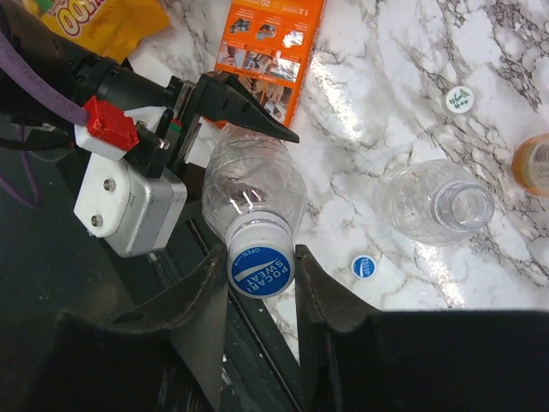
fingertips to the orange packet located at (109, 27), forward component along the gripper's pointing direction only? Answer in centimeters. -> 32.2 centimeters more.
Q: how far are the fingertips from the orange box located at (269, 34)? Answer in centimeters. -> Close to 30.8 centimeters.
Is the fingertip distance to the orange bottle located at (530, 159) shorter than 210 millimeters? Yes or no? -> no
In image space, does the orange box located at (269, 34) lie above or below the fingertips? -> The orange box located at (269, 34) appears above the fingertips in the frame.
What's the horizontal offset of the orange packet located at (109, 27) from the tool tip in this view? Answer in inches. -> Should be 7.2 inches to the left.
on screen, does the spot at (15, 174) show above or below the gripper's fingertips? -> In the shot, the spot at (15, 174) is above the gripper's fingertips.
